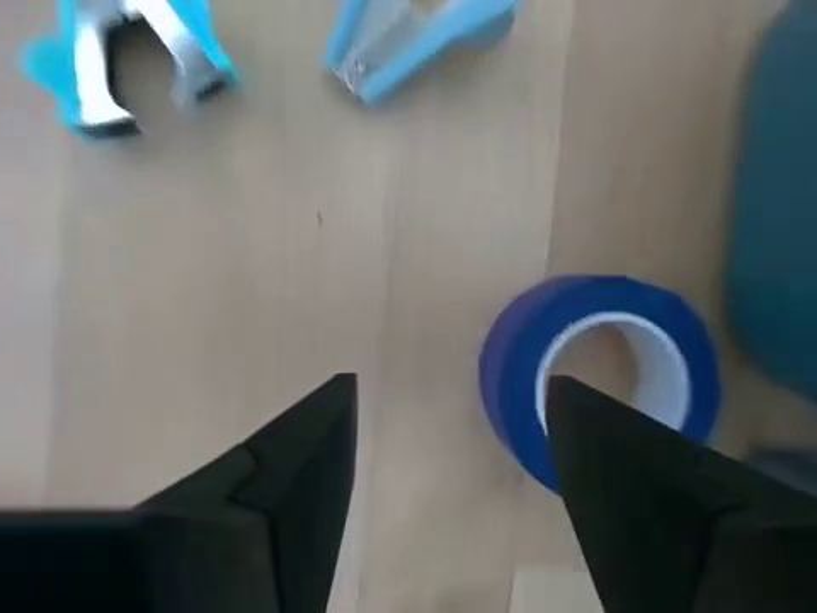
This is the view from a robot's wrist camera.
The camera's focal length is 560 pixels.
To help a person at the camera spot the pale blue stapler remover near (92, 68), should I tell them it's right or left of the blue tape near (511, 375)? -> left
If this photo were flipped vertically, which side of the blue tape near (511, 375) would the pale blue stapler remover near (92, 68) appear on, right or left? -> left
